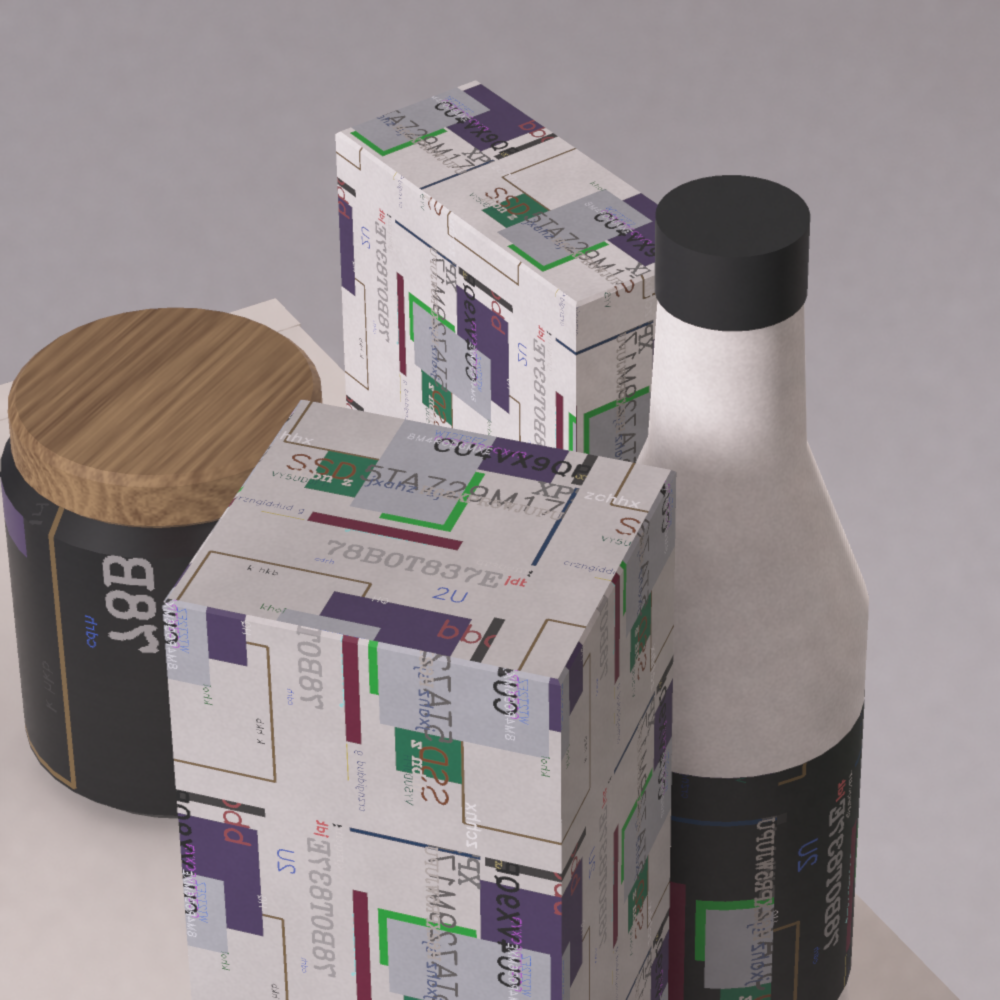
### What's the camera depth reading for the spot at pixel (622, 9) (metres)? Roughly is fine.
3.5 m

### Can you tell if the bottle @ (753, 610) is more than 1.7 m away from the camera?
No

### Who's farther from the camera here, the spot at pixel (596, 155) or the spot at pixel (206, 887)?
The spot at pixel (596, 155)

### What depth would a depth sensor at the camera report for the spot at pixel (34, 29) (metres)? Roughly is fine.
3.5 m

